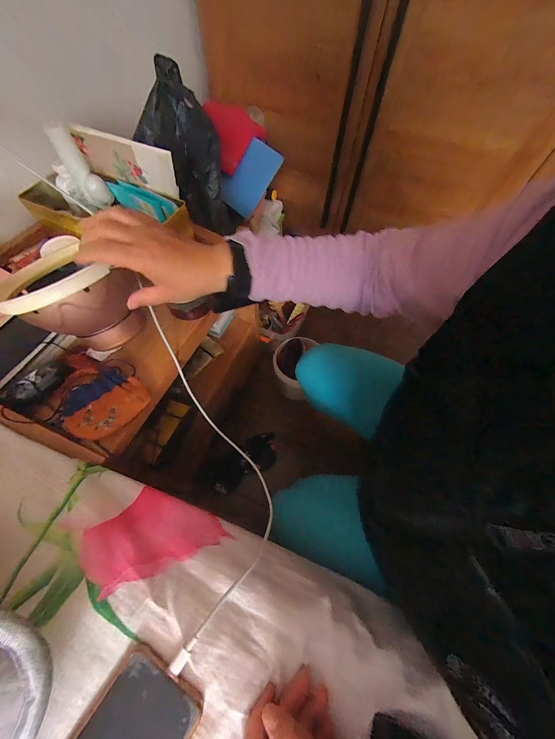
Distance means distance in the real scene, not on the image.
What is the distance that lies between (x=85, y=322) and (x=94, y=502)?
0.212 meters

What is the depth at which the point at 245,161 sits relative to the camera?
67.4 cm

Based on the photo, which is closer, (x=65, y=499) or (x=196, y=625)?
(x=196, y=625)

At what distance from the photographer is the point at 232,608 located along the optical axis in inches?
10.16

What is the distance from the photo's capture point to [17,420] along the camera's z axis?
1.061 feet

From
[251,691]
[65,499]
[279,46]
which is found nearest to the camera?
[251,691]

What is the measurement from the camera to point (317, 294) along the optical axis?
335mm

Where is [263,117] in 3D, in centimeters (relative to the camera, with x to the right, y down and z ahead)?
(-4.3, -77.0, 78.2)

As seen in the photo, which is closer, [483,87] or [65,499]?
[65,499]

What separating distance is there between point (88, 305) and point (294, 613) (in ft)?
1.334

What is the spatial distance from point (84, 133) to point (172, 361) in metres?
0.430

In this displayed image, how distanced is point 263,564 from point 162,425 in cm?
29.2

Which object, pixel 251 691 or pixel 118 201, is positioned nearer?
pixel 251 691

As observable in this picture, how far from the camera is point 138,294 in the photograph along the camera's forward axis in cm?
29.2

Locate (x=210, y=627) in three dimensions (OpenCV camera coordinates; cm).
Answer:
(-6.3, 24.5, 24.3)

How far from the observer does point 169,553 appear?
10.79 inches

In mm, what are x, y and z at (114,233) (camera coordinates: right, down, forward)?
(-167, -139, 262)

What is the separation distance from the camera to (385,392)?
0.542 m

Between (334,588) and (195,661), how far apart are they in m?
0.164

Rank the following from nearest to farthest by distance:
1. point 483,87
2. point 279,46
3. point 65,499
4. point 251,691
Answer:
point 251,691 < point 65,499 < point 483,87 < point 279,46

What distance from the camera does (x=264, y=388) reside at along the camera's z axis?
87.3cm

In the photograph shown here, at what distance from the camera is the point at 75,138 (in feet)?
1.479

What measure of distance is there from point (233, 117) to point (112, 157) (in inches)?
14.20
